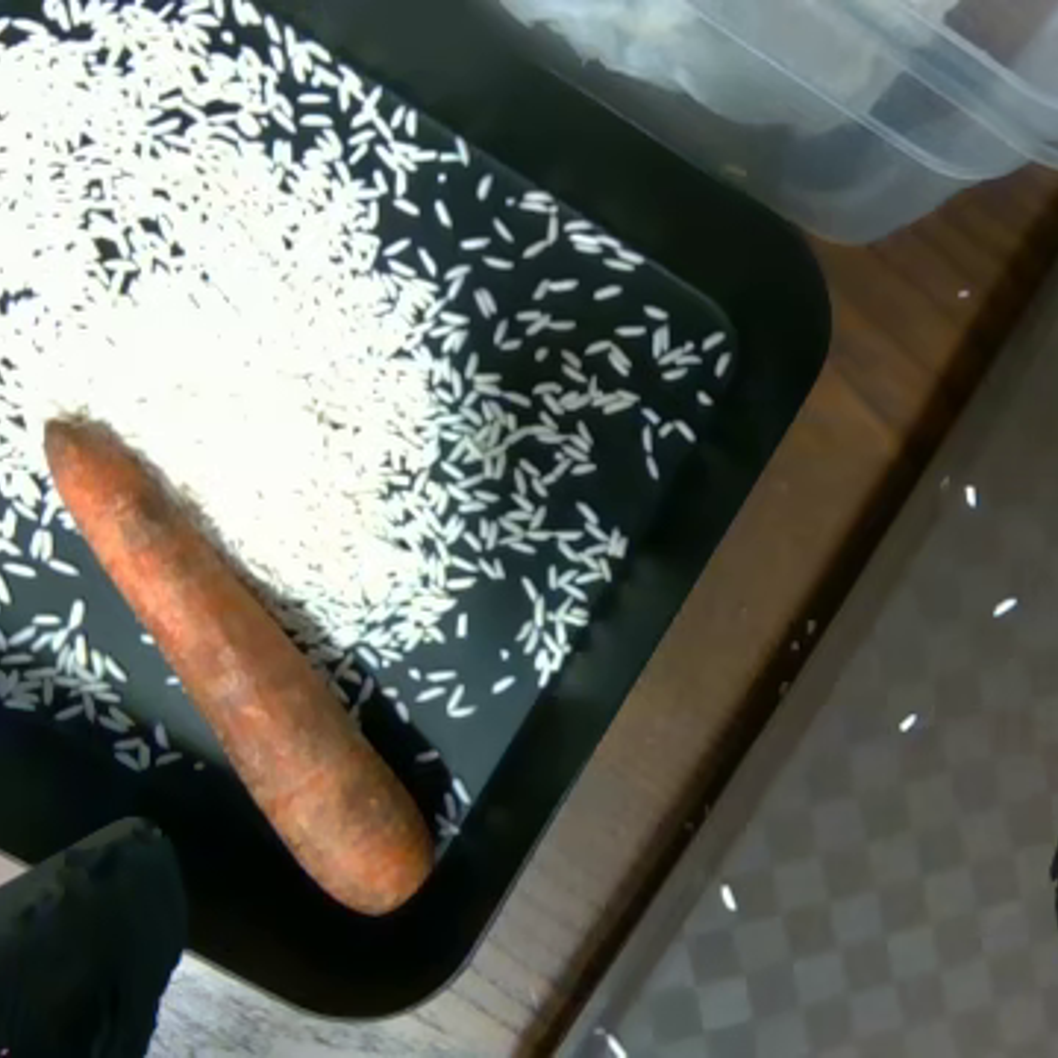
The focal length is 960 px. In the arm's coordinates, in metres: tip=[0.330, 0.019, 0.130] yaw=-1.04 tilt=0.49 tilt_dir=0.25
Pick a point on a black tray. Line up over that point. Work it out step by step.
Black tray: pixel (548, 780)
Where the gripper would land: (525, 676)
Error right in the picture ≈ 0.004 m
Error up in the picture ≈ -0.021 m
Picture right, in the arm's axes = (cos(yaw), sin(yaw)) = (cos(-1.04), sin(-1.04)) = (0.506, -0.862)
Picture up, in the arm's axes = (-sin(yaw), cos(yaw)) = (0.862, 0.506)
Move = error right * picture right + error up * picture up = 0.004 * (0.506, -0.862) + (-0.021) * (0.862, 0.506) = (-0.016, -0.014) m
New position = tip + move = (0.330, 0.019) + (-0.016, -0.014) = (0.314, 0.005) m
Length of the move = sqrt((-0.016)^2 + (-0.014)^2) = 0.021 m
Lined up to begin with (within 0.02 m)? 0.021 >= 0.02, so no
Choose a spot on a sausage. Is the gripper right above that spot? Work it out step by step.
Sausage: pixel (239, 671)
Where the gripper would land: (525, 676)
Error right in the picture ≈ -0.061 m
Error up in the picture ≈ 0.005 m
Picture right, in the arm's axes = (cos(yaw), sin(yaw)) = (cos(-1.04), sin(-1.04)) = (0.506, -0.862)
Picture up, in the arm's axes = (-sin(yaw), cos(yaw)) = (0.862, 0.506)
Move = error right * picture right + error up * picture up = -0.061 * (0.506, -0.862) + 0.005 * (0.862, 0.506) = (-0.027, 0.055) m
New position = tip + move = (0.330, 0.019) + (-0.027, 0.055) = (0.303, 0.074) m
Length of the move = sqrt((-0.027)^2 + 0.055^2) = 0.061 m
Lined up (within 0.02 m)? 0.061 >= 0.02, so no
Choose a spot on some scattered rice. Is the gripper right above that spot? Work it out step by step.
Scattered rice: pixel (16, 265)
Where the gripper would land: (525, 676)
Error right in the picture ≈ -0.116 m
Error up in the picture ≈ 0.093 m
Picture right, in the arm's axes = (cos(yaw), sin(yaw)) = (cos(-1.04), sin(-1.04)) = (0.506, -0.862)
Picture up, in the arm's axes = (-sin(yaw), cos(yaw)) = (0.862, 0.506)
Move = error right * picture right + error up * picture up = -0.116 * (0.506, -0.862) + 0.093 * (0.862, 0.506) = (0.021, 0.147) m
New position = tip + move = (0.330, 0.019) + (0.021, 0.147) = (0.351, 0.166) m
Length of the move = sqrt(0.021^2 + 0.147^2) = 0.148 m
Lined up (within 0.02 m)? 0.148 >= 0.02, so no
